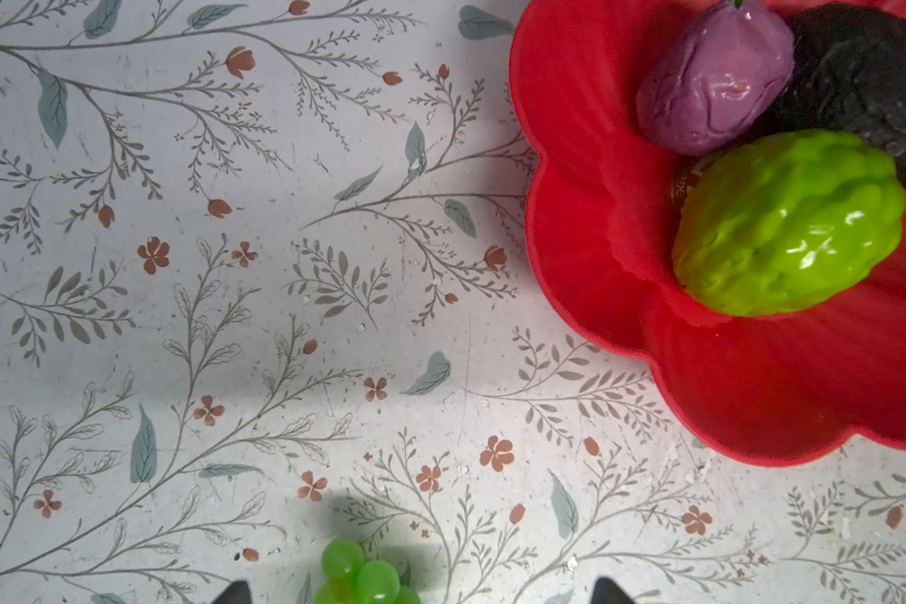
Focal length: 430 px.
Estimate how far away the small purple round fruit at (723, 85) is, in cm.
18.0
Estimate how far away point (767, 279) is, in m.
0.17
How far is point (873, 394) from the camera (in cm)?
19.0
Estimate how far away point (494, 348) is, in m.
0.22
